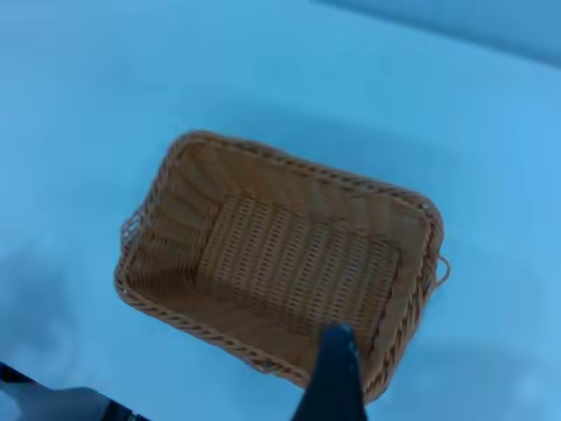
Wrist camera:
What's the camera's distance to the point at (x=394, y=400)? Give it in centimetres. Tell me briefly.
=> The point at (x=394, y=400) lies at roughly 52.1 centimeters from the camera.
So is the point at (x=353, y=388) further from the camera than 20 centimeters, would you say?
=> No.
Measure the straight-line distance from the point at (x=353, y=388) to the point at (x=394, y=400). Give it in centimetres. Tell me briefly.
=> The point at (x=353, y=388) and the point at (x=394, y=400) are 46.2 centimeters apart.
